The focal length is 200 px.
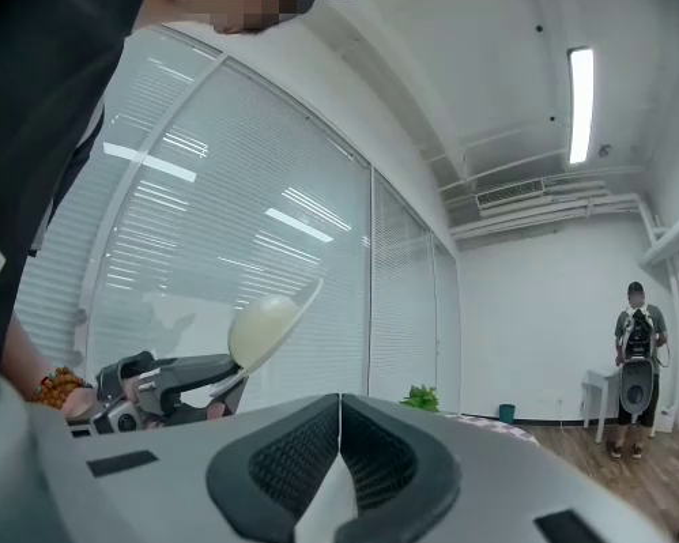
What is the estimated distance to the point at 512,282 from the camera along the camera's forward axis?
2443 mm

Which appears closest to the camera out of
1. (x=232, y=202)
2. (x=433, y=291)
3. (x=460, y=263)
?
(x=232, y=202)

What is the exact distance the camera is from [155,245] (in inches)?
19.02

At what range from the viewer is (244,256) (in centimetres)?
68.1

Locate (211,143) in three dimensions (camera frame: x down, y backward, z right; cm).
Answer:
(-49.1, -65.4, -47.7)

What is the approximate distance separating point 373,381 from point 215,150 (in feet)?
4.215

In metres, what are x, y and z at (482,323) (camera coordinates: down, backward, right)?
(0.702, -2.531, 2.060)

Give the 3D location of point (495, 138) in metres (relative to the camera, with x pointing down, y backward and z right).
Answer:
(-1.628, -1.878, 1.805)

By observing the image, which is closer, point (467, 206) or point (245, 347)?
point (245, 347)

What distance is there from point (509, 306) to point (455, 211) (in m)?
1.690

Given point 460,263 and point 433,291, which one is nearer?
point 433,291

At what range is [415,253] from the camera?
175.0cm

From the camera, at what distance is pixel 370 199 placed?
1.338 m

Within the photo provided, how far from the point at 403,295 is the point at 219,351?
3.968 feet

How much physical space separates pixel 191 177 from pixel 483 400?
3.590m

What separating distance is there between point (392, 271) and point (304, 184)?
0.792 metres

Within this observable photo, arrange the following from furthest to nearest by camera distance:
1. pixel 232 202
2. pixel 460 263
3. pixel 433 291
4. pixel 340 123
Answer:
pixel 460 263 → pixel 433 291 → pixel 340 123 → pixel 232 202

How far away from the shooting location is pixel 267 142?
84.7 centimetres

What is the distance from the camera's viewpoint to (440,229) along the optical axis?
8.024 ft

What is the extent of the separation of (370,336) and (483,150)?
108.66 inches

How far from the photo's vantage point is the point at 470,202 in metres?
2.833

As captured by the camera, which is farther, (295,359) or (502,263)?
(502,263)

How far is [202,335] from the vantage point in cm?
52.8
